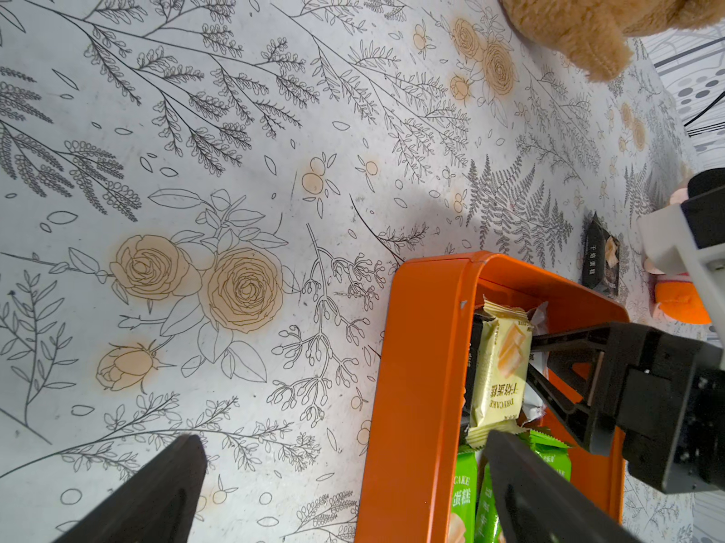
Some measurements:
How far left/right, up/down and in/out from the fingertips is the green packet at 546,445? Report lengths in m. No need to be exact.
0.15 meters to the right, 0.12 meters down, 0.09 meters forward.
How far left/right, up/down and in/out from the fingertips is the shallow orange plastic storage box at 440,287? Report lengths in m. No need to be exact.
0.05 meters to the right, 0.01 meters up, 0.08 meters forward.
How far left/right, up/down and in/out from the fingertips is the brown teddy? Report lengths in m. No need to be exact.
0.18 meters to the right, 0.14 meters up, 0.21 meters forward.
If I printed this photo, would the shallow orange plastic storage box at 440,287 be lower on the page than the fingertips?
No.
